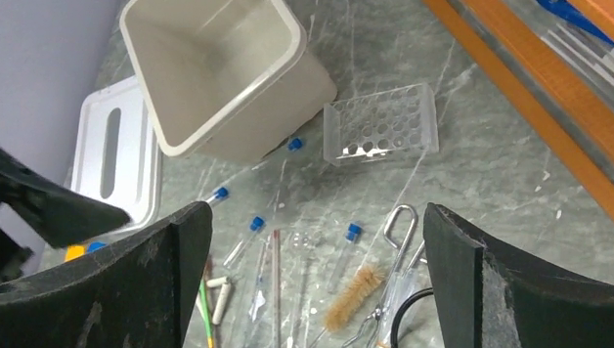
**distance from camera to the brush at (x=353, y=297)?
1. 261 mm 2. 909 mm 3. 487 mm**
3.

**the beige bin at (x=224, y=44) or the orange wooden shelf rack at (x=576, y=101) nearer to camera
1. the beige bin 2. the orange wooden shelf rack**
2.

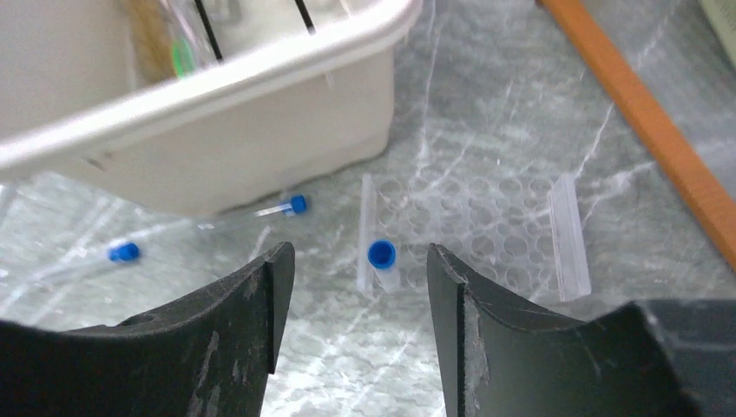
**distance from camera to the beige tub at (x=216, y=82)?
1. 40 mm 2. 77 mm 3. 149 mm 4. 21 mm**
3.

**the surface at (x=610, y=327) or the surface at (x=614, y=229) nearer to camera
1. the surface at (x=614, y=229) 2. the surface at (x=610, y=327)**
2.

